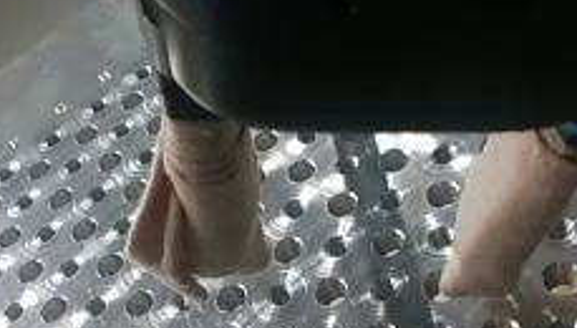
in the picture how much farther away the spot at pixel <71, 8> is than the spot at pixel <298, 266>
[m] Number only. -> 1.568
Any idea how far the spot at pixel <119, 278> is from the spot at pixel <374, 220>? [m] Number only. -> 0.077
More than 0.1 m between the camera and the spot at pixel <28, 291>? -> yep
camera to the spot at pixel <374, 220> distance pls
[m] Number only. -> 0.205
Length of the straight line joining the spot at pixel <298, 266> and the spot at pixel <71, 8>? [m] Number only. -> 1.685
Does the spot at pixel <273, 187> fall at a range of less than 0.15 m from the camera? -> nope
